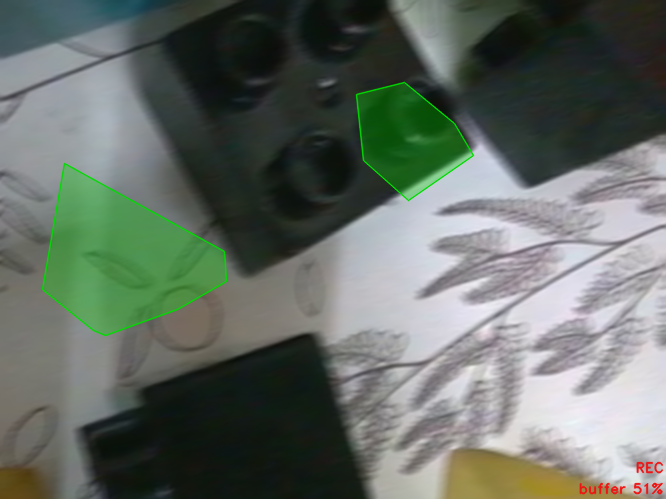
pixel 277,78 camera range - 89 millimeters
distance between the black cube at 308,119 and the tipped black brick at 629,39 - 42 millimeters
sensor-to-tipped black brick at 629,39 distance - 100 millimeters
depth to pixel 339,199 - 94 millimeters
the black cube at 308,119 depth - 95 millimeters
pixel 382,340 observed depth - 115 millimeters
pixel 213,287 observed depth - 106 millimeters
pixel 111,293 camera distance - 101 millimeters
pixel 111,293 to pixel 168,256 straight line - 9 millimeters
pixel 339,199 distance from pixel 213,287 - 24 millimeters
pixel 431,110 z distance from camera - 99 millimeters
